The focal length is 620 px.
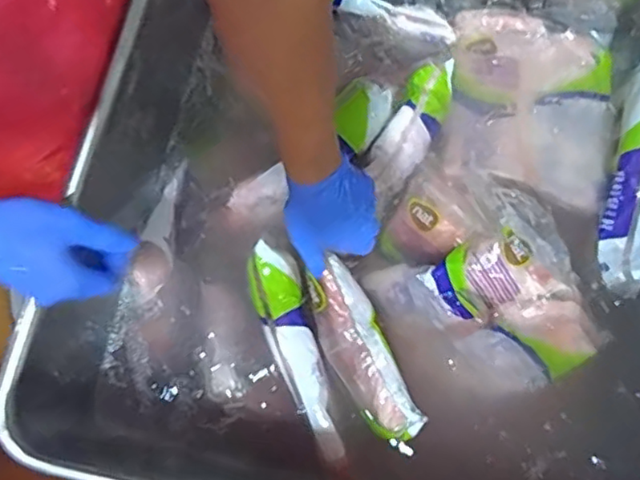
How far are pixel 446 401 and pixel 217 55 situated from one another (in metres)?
0.530

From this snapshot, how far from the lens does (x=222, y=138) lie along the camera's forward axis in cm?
82.6

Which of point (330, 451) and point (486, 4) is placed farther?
point (486, 4)

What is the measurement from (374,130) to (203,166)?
0.229 metres

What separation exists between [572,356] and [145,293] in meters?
0.521

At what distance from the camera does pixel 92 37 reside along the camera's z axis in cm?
56.0

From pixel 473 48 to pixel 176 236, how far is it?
1.565 ft

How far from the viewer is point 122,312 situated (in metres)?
0.750

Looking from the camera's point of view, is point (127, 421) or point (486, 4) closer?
point (127, 421)

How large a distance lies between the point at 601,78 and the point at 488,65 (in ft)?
0.504

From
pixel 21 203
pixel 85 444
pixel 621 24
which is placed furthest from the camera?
pixel 621 24

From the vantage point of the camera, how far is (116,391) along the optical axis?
2.432 feet

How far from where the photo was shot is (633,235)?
0.756m

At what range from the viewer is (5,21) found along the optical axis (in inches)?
18.74

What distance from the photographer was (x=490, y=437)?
2.416 feet

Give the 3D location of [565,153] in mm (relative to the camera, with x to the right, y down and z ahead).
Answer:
(333, -117, 826)

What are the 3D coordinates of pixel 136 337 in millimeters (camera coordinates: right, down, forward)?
(-214, 115, 747)

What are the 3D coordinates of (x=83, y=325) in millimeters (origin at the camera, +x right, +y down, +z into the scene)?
(-273, 99, 738)

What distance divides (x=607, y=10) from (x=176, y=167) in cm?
60.4

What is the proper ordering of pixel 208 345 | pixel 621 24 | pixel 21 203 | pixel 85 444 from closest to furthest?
pixel 21 203
pixel 85 444
pixel 208 345
pixel 621 24

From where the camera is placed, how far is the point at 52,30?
20.37 inches

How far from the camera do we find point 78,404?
2.285 feet

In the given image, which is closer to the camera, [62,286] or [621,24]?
[62,286]
